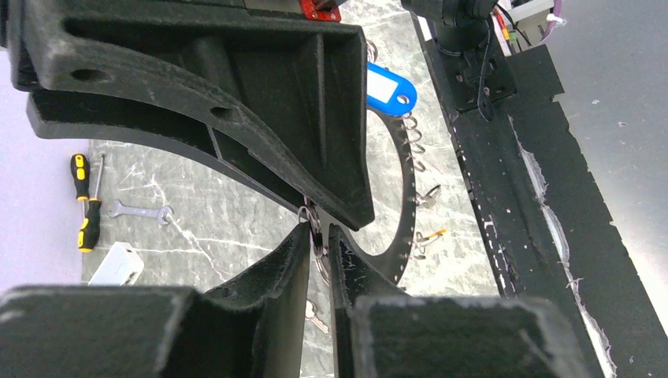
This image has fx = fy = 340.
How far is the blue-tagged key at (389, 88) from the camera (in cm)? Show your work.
Real size: about 1.8 cm
Opposite edges: (379, 111), (396, 73)
Size in pixels = sqrt((396 - 379)^2 + (111 - 73)^2) = 42 px
Distance from the camera = focal length * real size / size in pixels = 340 * 1.8 / 42 = 14.6 cm
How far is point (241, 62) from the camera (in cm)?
10.7
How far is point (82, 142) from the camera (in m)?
0.723
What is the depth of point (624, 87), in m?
0.352
